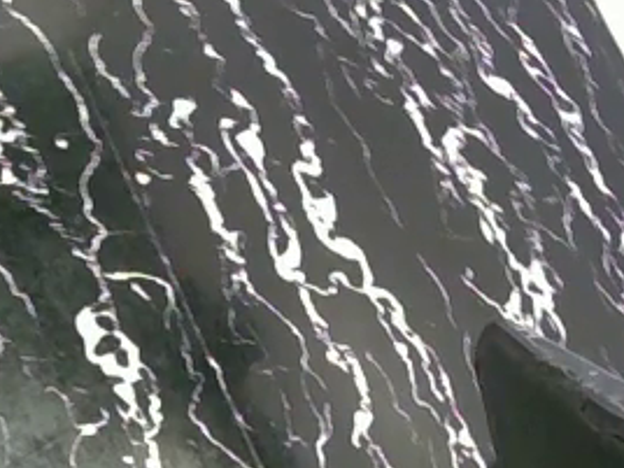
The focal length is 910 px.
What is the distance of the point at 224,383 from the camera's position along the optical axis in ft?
1.600

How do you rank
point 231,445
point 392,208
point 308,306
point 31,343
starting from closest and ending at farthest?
point 31,343, point 231,445, point 308,306, point 392,208

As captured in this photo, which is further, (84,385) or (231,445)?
(231,445)

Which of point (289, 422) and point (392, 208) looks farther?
point (392, 208)

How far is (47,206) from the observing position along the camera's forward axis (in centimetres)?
45.8

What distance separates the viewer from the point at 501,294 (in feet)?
2.081

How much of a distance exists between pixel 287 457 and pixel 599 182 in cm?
37.8

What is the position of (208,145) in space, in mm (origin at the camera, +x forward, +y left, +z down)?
(529, 61, -52)

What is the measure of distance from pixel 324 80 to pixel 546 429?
19.37 inches

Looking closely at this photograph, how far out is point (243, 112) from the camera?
1.811 feet

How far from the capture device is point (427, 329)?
585 millimetres

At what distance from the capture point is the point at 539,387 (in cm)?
12.9

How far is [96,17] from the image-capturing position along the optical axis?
511 mm

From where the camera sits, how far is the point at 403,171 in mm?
617

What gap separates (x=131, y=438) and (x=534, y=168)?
39.0 centimetres

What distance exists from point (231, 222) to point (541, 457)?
403mm

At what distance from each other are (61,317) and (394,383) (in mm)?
213

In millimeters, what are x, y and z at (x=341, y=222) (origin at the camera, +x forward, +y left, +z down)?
(571, -17, -7)

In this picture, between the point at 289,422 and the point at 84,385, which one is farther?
the point at 289,422

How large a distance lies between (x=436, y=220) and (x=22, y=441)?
318mm

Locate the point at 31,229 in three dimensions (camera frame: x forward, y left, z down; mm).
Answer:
(449, 142, -2)

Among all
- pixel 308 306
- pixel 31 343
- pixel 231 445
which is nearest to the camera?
pixel 31 343

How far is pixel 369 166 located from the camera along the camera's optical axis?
0.599 metres
